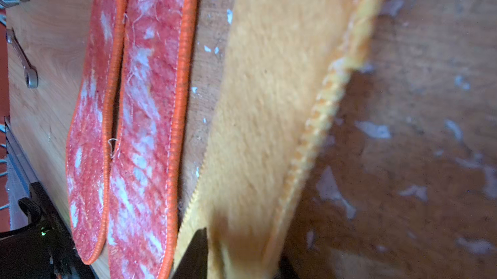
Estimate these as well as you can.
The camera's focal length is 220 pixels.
Would you need to subtract from the insole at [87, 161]'s x-coordinate to reach the centre's x?
no
Would a sideways shift to the camera's left take the gripper away from or toward the insole?
toward
